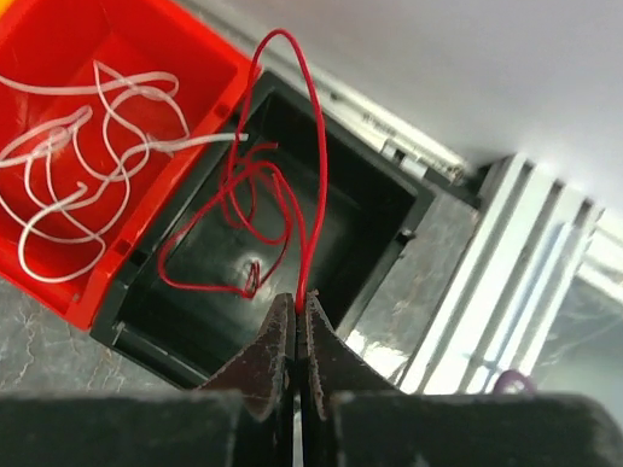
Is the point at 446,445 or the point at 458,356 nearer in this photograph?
the point at 446,445

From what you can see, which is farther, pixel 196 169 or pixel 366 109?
pixel 366 109

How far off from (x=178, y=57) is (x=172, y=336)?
6.62 inches

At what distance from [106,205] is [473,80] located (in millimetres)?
254

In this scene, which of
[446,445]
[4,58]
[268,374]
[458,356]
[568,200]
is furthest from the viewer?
[568,200]

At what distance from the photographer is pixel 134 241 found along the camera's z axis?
9.31 inches

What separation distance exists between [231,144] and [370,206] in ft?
0.360

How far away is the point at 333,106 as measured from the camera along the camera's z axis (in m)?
0.399

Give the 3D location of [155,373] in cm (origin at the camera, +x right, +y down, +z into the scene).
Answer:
(-9.3, 8.3, 27.5)

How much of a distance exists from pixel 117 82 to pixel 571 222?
0.350 metres

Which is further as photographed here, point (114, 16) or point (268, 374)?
point (114, 16)

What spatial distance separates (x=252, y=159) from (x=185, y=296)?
0.335ft

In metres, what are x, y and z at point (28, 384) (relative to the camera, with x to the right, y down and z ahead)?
(-0.179, 0.095, 0.289)

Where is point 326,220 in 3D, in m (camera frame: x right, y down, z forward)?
(0.010, -0.009, 0.331)

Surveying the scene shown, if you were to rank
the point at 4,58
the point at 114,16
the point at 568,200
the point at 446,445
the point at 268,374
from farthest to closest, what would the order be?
1. the point at 568,200
2. the point at 114,16
3. the point at 4,58
4. the point at 268,374
5. the point at 446,445

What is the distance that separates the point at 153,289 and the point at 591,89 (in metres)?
0.290

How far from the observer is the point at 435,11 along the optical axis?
0.905 ft

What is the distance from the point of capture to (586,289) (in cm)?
37.3

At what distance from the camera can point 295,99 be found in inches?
10.24

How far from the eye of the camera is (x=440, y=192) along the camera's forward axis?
1.176 ft

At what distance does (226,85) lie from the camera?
0.888 ft

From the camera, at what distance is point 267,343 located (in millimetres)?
102

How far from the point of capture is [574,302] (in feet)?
1.213
